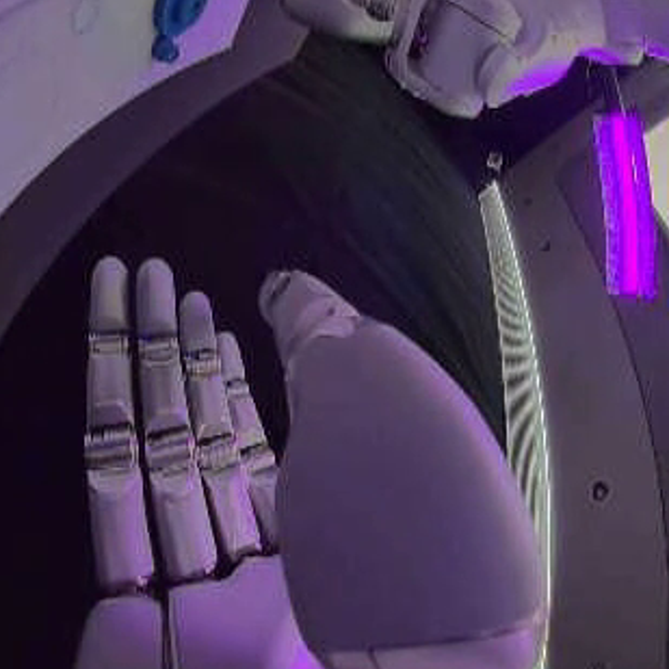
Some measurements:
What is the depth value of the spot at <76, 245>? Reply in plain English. That's 232 millimetres.
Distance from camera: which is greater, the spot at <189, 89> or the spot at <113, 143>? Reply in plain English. The farther one is the spot at <189, 89>.
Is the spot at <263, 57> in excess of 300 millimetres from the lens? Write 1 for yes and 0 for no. 1
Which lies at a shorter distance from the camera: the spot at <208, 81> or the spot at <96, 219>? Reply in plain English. The spot at <96, 219> is closer.
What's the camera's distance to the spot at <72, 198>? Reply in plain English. The spot at <72, 198> sits about 203 millimetres away.
